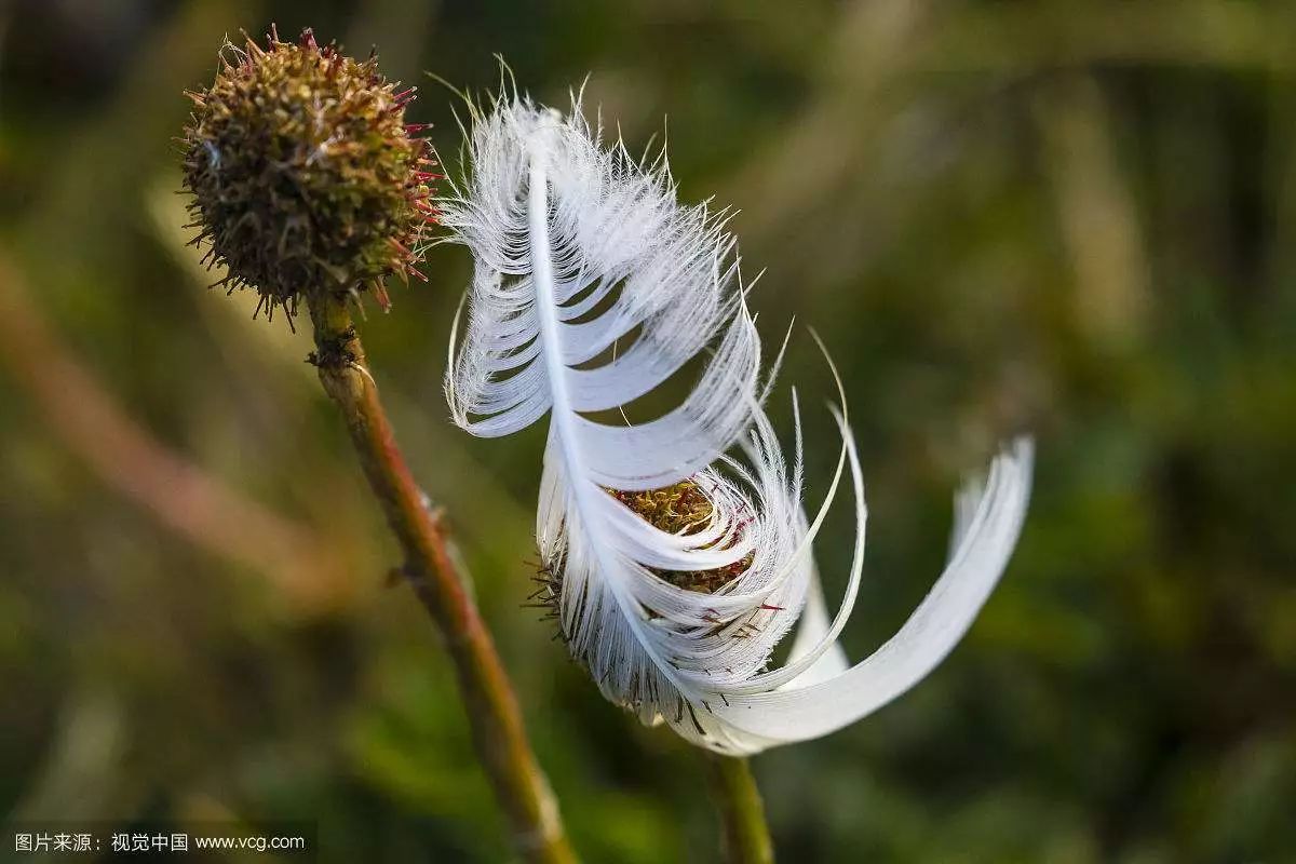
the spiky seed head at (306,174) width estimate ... 1.7 cm
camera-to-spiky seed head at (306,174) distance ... 10.8 cm
